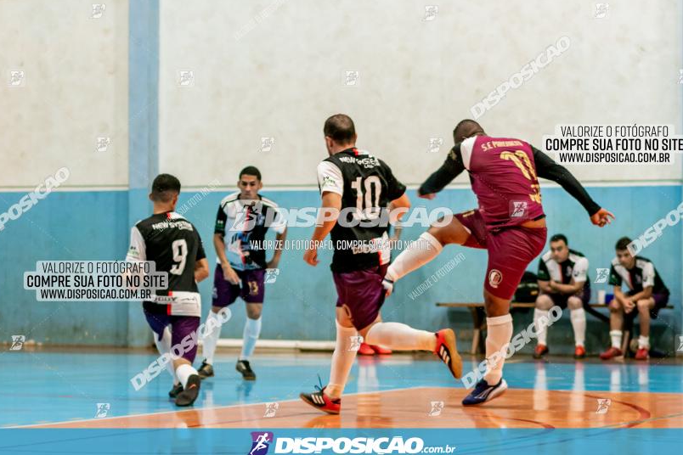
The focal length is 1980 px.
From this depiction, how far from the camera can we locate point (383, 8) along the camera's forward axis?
3323cm

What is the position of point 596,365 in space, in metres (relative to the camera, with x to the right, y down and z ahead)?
(3.57, 1.93, 27.68)

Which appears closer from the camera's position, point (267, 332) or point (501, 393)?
point (501, 393)

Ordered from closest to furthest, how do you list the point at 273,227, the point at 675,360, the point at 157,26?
the point at 273,227 < the point at 675,360 < the point at 157,26

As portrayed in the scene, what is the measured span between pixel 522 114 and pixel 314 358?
531 centimetres

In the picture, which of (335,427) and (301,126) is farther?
(301,126)

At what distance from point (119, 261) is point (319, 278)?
12.8 ft

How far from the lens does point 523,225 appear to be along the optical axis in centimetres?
1615

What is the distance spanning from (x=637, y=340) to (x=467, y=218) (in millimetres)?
14562

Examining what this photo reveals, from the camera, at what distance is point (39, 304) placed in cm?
3581

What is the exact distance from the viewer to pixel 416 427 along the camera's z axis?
1371 centimetres

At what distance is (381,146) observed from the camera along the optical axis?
33.2 metres

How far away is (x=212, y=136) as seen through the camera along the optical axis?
113 ft

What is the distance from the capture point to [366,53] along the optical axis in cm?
3329

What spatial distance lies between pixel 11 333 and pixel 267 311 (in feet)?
16.7

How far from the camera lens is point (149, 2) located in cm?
3508

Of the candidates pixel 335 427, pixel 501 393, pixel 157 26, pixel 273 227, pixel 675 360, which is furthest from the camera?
pixel 157 26

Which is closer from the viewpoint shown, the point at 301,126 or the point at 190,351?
the point at 190,351

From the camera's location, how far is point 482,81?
3242 cm

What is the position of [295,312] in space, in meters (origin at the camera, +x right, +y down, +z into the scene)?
(-0.79, 1.46, 33.83)

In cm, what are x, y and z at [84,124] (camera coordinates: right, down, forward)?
(-460, -185, 3548)

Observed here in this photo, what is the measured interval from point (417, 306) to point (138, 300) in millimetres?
4669

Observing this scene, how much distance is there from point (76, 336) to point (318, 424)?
22.1m
